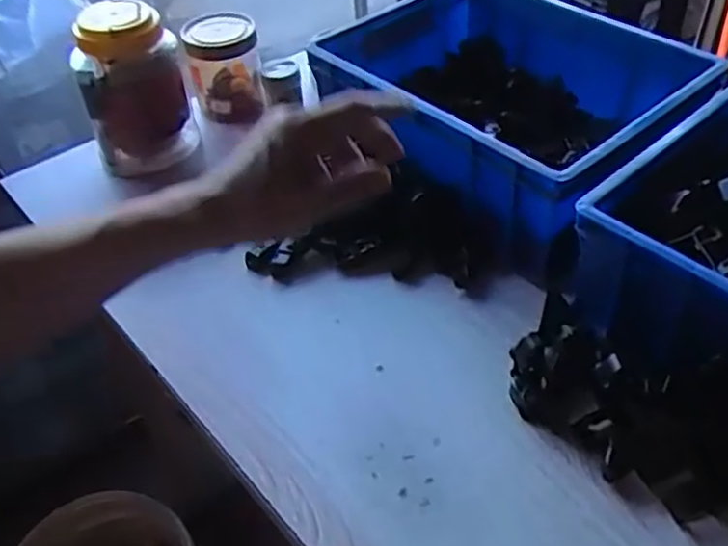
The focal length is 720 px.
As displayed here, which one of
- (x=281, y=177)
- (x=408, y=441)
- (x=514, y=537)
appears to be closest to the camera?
(x=281, y=177)

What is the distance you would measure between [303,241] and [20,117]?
674 millimetres

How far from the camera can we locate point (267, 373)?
59.4 centimetres

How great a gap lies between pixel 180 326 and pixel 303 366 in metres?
0.120

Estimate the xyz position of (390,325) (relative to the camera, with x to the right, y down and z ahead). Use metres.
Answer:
(0.024, 0.046, 0.628)

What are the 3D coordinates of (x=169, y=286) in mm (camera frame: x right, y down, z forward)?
(-181, 12, 670)

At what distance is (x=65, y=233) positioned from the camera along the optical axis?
0.416 meters

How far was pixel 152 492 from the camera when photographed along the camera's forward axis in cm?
112.1

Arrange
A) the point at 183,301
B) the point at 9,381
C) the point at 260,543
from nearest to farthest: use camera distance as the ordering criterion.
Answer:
the point at 183,301
the point at 260,543
the point at 9,381

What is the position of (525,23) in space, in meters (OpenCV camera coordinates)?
(0.191, -0.294, 0.831)

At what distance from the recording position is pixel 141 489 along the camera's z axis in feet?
3.674

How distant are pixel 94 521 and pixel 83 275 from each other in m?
0.795

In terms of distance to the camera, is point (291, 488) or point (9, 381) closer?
point (291, 488)

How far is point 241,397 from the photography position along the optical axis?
57.8 centimetres

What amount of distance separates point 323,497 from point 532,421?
169mm

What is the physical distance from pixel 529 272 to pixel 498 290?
0.105 ft

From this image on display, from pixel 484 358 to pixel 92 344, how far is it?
0.860 metres

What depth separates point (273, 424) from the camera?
1.832 feet

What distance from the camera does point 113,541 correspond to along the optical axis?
43.08 inches

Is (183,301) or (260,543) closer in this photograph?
(183,301)

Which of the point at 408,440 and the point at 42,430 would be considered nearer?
the point at 408,440

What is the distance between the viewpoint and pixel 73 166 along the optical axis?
791 millimetres

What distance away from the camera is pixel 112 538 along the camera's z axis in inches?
43.08
